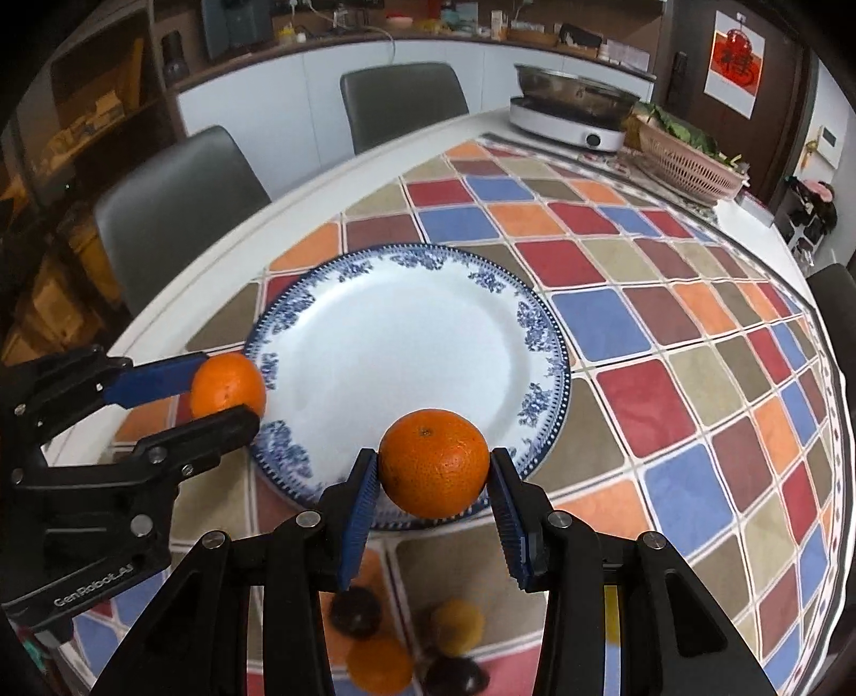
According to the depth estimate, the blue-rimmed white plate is 0.22 m from the camera.
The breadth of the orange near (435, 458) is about 0.04 m.
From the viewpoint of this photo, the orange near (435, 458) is 0.10 m away.
